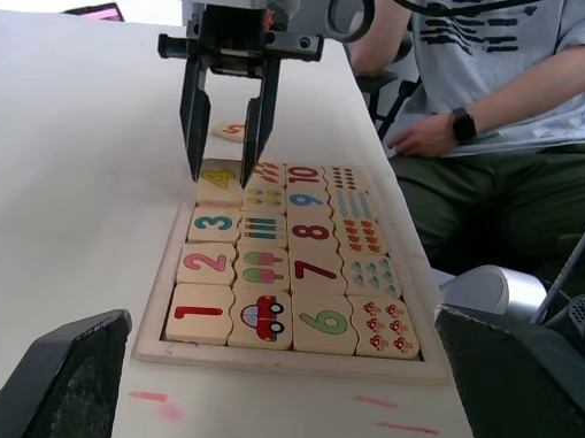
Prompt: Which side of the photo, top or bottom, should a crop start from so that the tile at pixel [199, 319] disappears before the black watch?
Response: bottom

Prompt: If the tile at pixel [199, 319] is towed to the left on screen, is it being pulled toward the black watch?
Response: no

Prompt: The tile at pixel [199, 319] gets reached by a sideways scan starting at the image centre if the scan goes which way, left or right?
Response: left

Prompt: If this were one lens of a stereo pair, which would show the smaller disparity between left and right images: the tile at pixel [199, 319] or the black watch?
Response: the black watch

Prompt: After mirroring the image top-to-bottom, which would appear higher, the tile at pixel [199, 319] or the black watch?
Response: the tile

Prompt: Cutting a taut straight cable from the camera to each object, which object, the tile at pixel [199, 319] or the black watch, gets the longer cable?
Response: the black watch

